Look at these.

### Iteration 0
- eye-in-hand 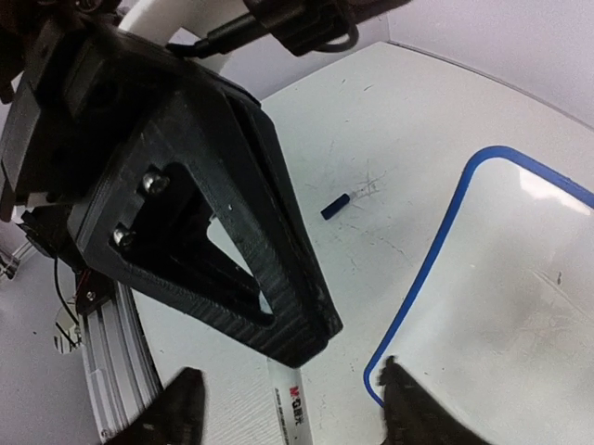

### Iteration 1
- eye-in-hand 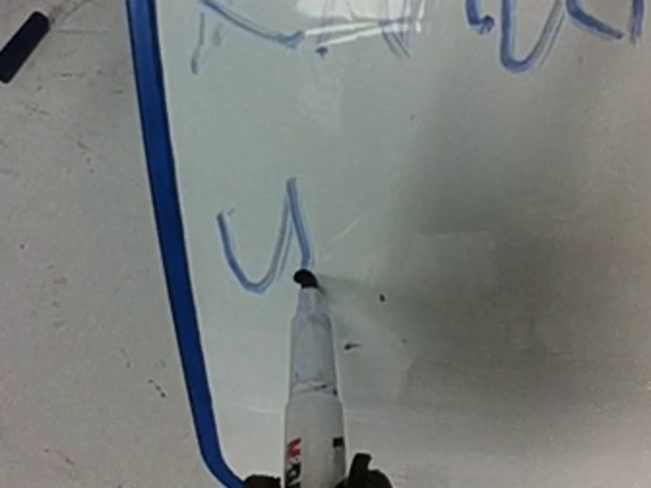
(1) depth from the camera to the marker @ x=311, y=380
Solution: It's roughly 11.8 cm from the lens.
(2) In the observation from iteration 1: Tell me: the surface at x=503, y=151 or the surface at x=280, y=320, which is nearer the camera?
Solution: The surface at x=503, y=151 is nearer.
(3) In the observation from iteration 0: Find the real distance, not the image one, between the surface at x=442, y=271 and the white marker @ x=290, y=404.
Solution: I'd say 12.3 cm.
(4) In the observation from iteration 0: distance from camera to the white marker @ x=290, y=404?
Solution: 8.9 cm, roughly.
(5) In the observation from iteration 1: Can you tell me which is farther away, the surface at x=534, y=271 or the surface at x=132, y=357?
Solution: Looks like the surface at x=132, y=357.
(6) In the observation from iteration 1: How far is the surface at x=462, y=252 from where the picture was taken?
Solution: I'd estimate 13.0 cm.
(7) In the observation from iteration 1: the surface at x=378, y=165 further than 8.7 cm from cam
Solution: Yes.
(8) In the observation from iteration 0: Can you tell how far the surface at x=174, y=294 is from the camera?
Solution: That's 8.5 cm.
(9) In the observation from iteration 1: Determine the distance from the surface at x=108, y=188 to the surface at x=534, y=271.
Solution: Roughly 18.8 cm.
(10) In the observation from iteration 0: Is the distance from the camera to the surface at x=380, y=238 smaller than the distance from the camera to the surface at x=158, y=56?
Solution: No.
